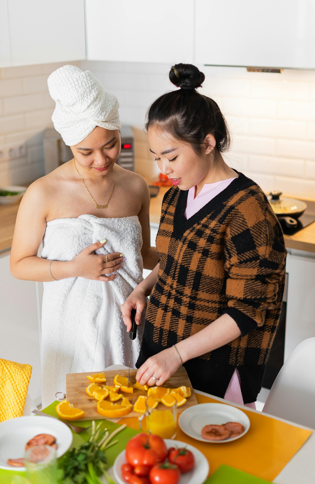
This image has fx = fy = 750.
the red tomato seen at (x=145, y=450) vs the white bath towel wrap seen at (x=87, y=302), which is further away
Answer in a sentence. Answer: Depth comparison of the red tomato seen at (x=145, y=450) and the white bath towel wrap seen at (x=87, y=302): the farther is the white bath towel wrap.
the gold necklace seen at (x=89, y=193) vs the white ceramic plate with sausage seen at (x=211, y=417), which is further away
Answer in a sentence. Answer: Depth comparison of the gold necklace seen at (x=89, y=193) and the white ceramic plate with sausage seen at (x=211, y=417): the farther is the gold necklace.
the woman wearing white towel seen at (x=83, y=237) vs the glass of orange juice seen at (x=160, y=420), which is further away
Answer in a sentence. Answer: Depth comparison of the woman wearing white towel seen at (x=83, y=237) and the glass of orange juice seen at (x=160, y=420): the farther is the woman wearing white towel.
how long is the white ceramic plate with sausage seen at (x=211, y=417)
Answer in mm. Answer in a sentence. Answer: The span of the white ceramic plate with sausage seen at (x=211, y=417) along its longest direction is 176mm.
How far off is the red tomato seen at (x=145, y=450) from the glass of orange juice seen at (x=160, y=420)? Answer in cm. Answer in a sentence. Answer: In the real scene, the glass of orange juice seen at (x=160, y=420) and the red tomato seen at (x=145, y=450) are separated by 10.9cm, point to point.
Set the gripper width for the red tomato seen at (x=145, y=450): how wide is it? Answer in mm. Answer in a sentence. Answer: For the red tomato seen at (x=145, y=450), the width is 88mm.
